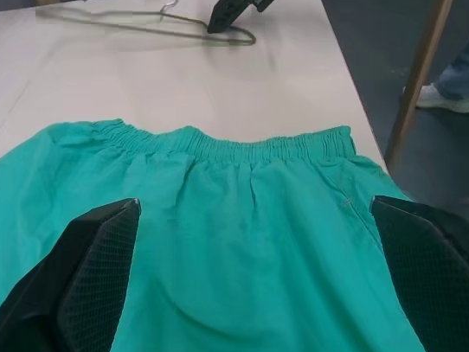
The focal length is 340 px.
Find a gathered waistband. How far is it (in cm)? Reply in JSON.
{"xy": [328, 144], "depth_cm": 25.9}
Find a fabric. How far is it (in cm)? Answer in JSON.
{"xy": [260, 284], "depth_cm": 20.3}
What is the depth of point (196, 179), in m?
0.258
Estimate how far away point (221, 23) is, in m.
0.417
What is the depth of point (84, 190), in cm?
26.3
